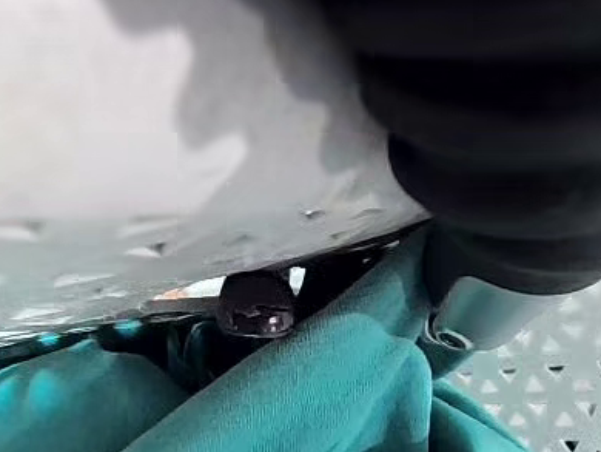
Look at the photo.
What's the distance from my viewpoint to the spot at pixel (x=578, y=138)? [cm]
Its depth is about 5.0 cm.

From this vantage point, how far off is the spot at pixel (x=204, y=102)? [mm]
It's about 52 mm away.

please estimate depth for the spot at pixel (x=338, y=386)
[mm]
I'd estimate 87 mm.

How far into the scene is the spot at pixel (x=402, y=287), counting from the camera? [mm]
The spot at pixel (x=402, y=287) sits about 91 mm away.

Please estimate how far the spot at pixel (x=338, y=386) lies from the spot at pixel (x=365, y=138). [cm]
Close to 4.7 cm.

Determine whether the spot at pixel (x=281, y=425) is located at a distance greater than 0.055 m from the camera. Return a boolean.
True

